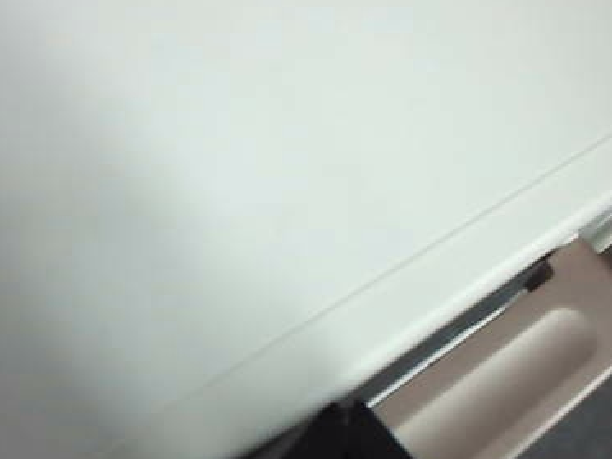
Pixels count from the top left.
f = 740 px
distance from camera to the point at <276, 433>? [centimeters] -> approx. 11.2 cm
Checking: how far is the point at <281, 386> from my camera right now? [centimeters] -> approx. 11.3 cm
When you look at this photo, can you tell me which of the two, the point at <394, 99> or the point at <151, 266>, is positioned farther away from the camera that took it? -> the point at <394, 99>
From the camera's point of view, is the point at <199, 10> more than 8 cm away? (yes/no) -> yes
What's the depth to the point at <499, 238>? [centimeters] -> approx. 12.9 cm
Under 30 cm from the camera, the point at <278, 282>? (yes/no) -> yes
